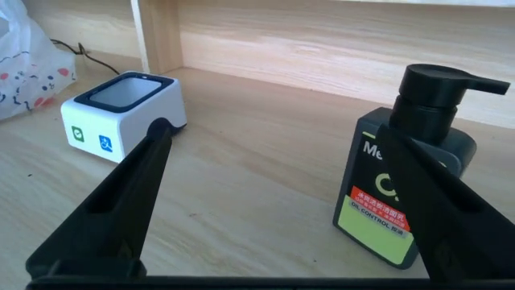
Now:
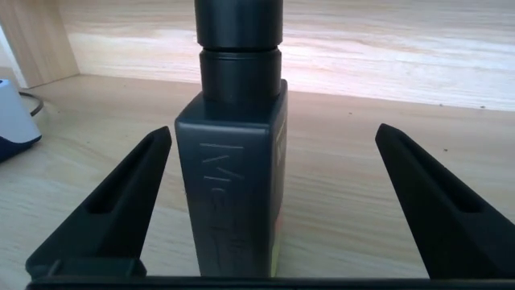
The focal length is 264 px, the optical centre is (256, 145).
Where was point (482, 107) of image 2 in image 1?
out of view
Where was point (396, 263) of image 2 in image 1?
hidden
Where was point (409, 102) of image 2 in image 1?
[500, 127]
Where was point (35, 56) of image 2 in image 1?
[158, 51]
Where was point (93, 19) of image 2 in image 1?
[206, 22]
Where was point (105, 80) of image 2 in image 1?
[207, 75]
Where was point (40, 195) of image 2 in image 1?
[205, 170]
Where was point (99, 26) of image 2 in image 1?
[210, 28]
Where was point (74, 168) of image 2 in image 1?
[219, 152]
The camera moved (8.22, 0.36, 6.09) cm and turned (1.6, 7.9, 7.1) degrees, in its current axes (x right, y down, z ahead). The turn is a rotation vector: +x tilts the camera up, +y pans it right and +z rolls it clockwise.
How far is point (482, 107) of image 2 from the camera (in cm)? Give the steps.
Match in image 1: out of view, so can't triangulate
Estimated depth ≈ 35.1 cm
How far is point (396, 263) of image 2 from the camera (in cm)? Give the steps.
Match in image 1: hidden, so can't triangulate
Estimated depth ≈ 15.1 cm
